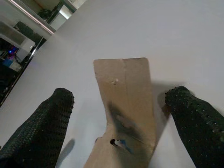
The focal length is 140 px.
Which is closer to the camera if you compare the cardboard located at 126,91 and the spot at pixel 202,155?
spot at pixel 202,155
What depth would a depth sensor at the camera report for the spot at pixel 185,5? Report lengths in centimeters. Number only.
17.2
What's the straight distance from the spot at pixel 61,122 over to the cardboard located at 126,91? Report lengths in centimeters. Number only.
4.5
Which has more distance from the camera: the spot at pixel 144,77 or the spot at pixel 104,89?
spot at pixel 104,89
When you look at this picture and think about how far things are from the camera, which would you say is nearer, the spot at pixel 61,122 or the spot at pixel 135,129?
spot at pixel 61,122
Quick one: depth of the spot at pixel 127,138? Report lengths in centimeters. Number only.
11.0
Give an estimate of the distance between the spot at pixel 127,138 and the spot at pixel 185,5. Report lengths in centimeters. Number only.
16.9
What's the spatial distance between the spot at pixel 202,155 and the spot at pixel 135,129? Report lengths in centimeters. Number only.
4.7
